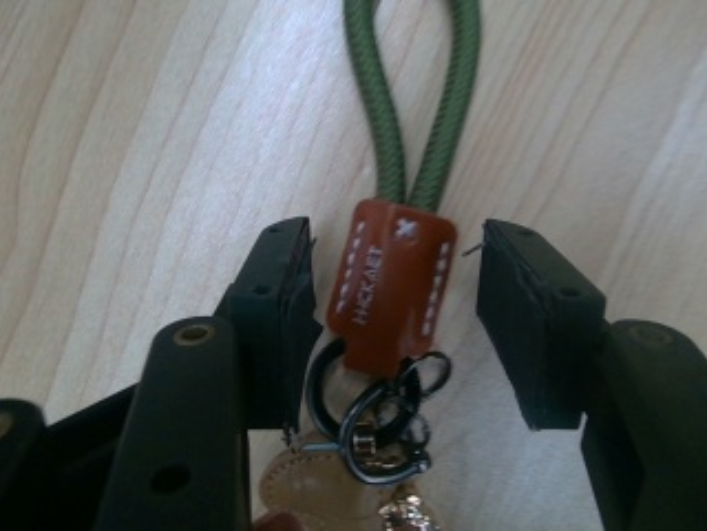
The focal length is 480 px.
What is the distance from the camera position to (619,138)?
4.62 inches

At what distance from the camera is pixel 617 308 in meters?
0.121

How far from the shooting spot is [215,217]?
0.119m

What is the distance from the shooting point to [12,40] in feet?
0.382

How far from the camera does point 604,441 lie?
2.57 inches

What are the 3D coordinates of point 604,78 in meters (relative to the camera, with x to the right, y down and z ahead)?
(0.062, -0.046, 0.116)

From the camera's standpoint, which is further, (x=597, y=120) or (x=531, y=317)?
(x=597, y=120)

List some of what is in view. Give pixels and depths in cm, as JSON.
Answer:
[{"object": "brown leather tag", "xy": [392, 284], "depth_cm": 10.9}]

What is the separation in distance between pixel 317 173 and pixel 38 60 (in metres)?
0.072

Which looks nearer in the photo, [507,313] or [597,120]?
[507,313]

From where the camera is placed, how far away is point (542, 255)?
8.4 centimetres

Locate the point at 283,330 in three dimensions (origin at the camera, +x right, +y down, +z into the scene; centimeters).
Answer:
(-1.1, 1.0, 7.7)

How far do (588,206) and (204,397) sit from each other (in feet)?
0.334

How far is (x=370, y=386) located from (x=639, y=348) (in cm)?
6.4

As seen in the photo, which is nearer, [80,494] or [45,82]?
[80,494]

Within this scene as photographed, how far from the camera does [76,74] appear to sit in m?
0.117

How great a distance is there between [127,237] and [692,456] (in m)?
0.119

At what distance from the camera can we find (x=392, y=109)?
0.376 feet
